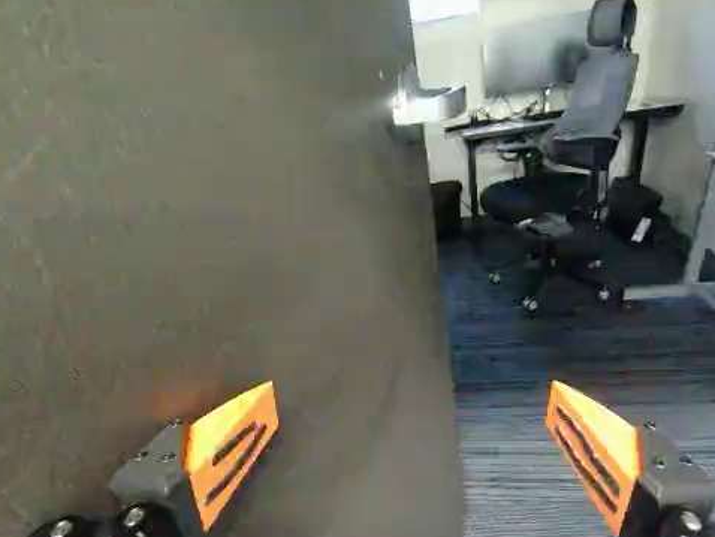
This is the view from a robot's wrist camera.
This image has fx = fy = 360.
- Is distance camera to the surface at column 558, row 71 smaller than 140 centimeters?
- nope
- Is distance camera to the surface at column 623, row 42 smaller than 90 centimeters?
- nope
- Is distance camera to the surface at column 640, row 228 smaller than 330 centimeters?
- yep
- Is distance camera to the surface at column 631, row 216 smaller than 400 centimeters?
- yep
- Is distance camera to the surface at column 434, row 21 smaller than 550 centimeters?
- yep
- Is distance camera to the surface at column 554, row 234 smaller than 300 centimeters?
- yep
